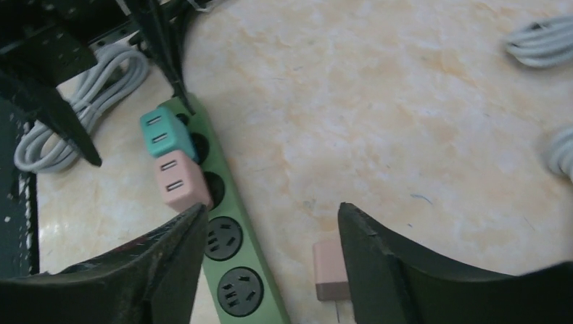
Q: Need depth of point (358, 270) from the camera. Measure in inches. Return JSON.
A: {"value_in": 4.4}
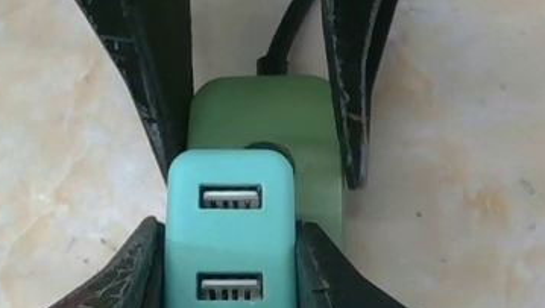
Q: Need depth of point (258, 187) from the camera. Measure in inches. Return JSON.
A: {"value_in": 5.2}
